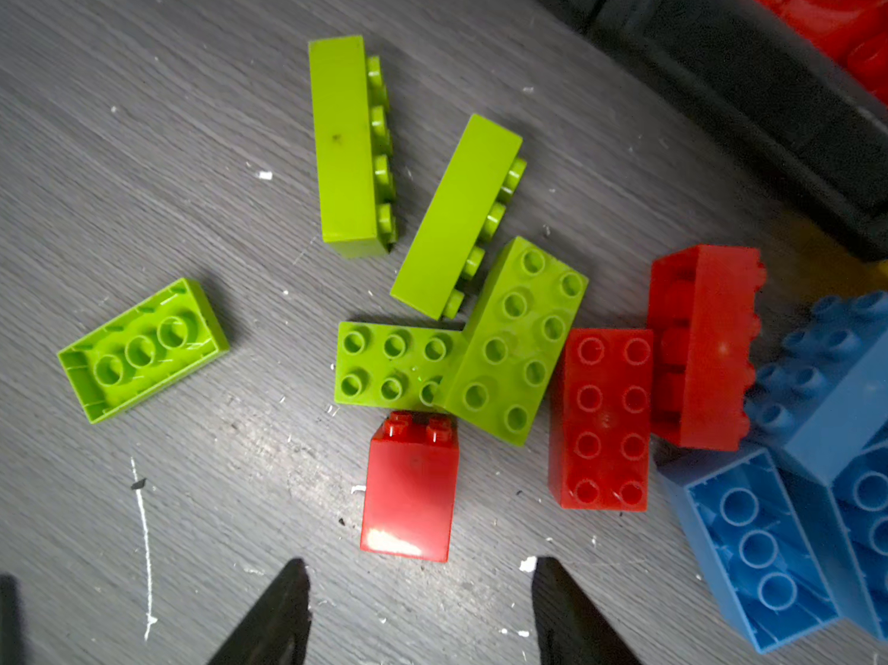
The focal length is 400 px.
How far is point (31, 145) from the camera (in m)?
0.17
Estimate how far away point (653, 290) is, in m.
0.16
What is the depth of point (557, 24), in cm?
15.8
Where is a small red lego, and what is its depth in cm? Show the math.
Pixel: (415, 454)
Opposite edges: (366, 480), (455, 490)
Span in the image = sqrt((455 - 366)^2 + (490 - 480)^2) = 90 px
Real span ≈ 3.1 cm
Depth = focal length * real span / span in the image = 400 * 3.1 / 90 = 13.8 cm
